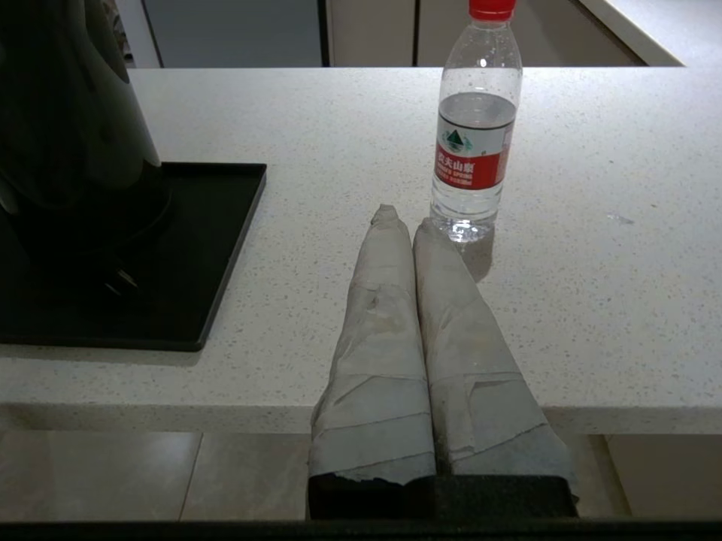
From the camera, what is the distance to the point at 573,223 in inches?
18.39

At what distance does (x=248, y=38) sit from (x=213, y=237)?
1505 mm

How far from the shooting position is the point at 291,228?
1.543 feet

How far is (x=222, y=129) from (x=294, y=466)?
0.807 meters

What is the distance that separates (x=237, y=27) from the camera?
1683mm

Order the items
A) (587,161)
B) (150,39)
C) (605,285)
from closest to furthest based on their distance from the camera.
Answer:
(605,285) → (587,161) → (150,39)

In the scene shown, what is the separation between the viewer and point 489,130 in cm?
37.3

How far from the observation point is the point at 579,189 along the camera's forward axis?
0.507m

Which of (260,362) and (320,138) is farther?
(320,138)

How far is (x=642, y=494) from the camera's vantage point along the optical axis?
0.976m

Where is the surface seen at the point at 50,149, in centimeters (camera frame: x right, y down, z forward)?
(-23.4, -9.1, 36.6)

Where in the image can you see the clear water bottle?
[476, 128]

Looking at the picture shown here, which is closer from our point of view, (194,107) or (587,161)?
(587,161)

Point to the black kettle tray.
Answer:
(216, 226)

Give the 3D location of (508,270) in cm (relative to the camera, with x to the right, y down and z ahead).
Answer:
(13.0, 0.0, 42.4)

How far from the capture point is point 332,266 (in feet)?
1.415

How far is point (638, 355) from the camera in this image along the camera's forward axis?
0.358 meters

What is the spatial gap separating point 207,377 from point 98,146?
0.671 feet

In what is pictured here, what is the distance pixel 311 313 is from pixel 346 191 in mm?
171
